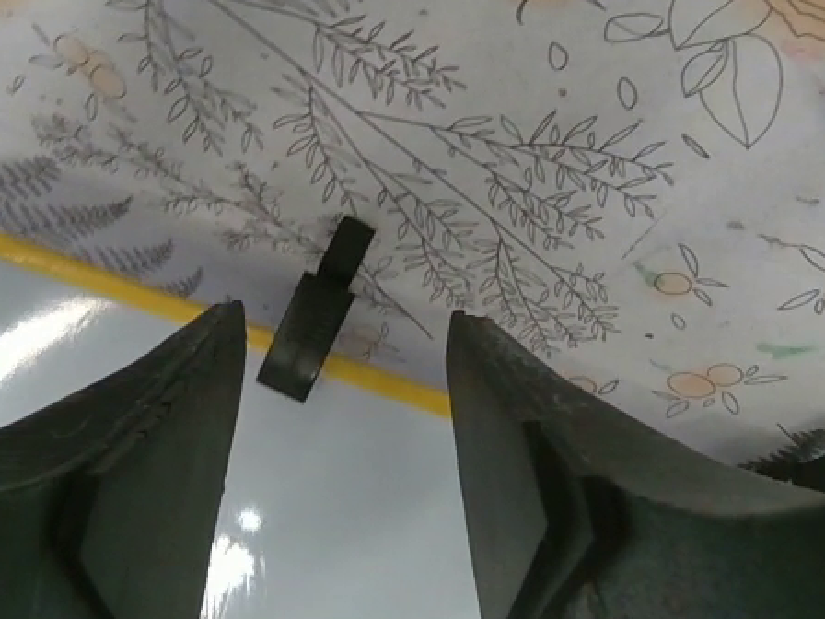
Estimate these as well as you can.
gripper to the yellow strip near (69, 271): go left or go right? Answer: left
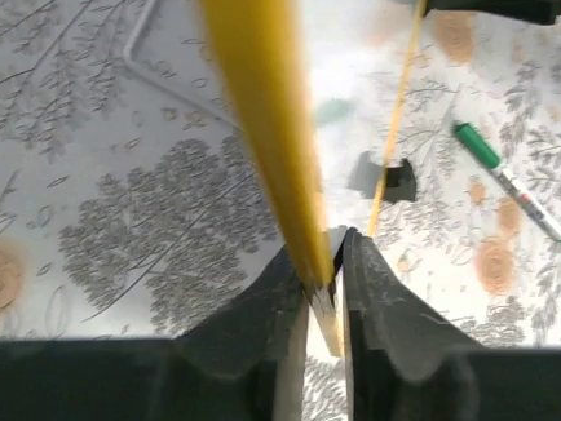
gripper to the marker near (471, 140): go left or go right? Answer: right
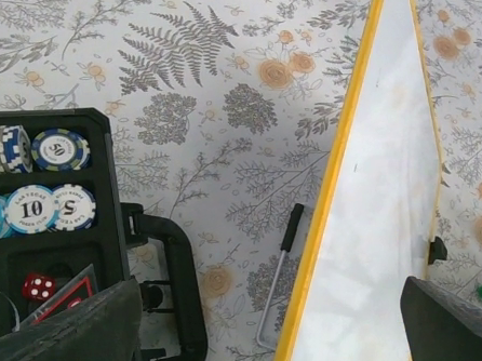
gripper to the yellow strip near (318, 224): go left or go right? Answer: right
